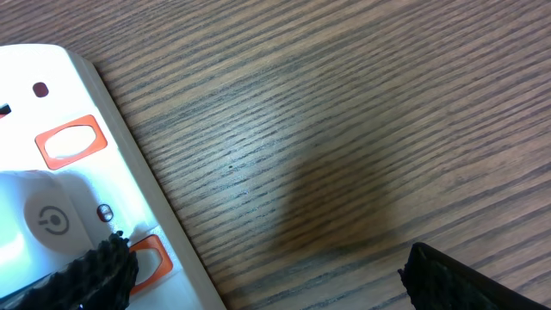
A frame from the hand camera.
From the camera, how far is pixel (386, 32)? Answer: approx. 125 mm
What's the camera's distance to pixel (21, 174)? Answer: approx. 82 mm
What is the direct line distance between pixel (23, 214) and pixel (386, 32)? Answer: approx. 146 mm
